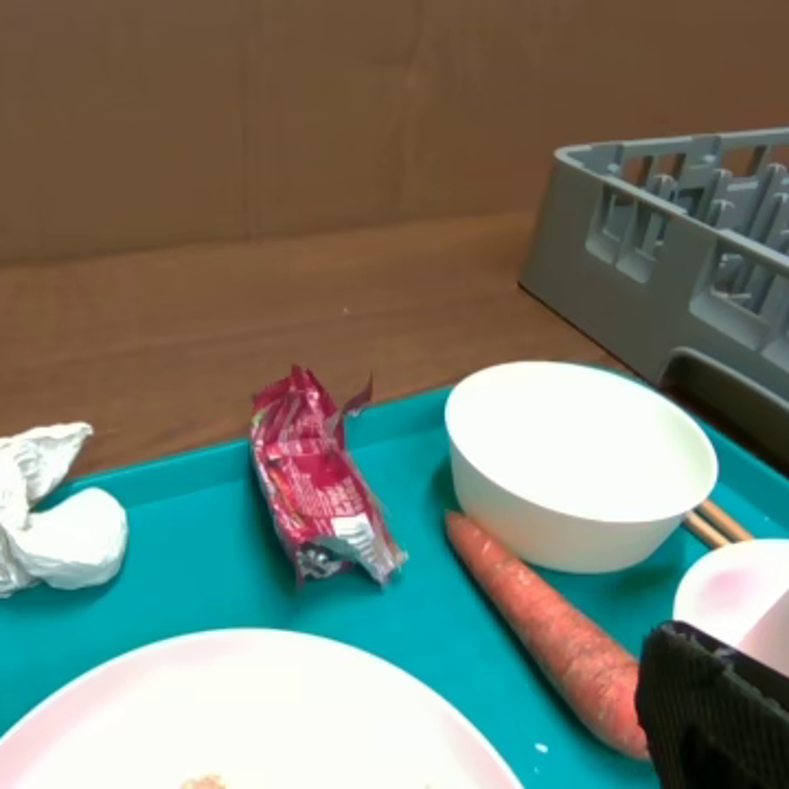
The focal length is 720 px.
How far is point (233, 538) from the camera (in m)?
0.331
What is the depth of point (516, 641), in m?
0.287
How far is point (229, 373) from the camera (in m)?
0.455
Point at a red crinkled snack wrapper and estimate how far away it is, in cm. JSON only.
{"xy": [332, 529], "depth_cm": 32.2}
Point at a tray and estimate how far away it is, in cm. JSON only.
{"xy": [204, 579], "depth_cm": 31.1}
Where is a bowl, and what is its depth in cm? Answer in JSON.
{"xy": [586, 463], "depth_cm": 35.5}
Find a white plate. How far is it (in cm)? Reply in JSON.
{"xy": [264, 709], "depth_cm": 25.0}
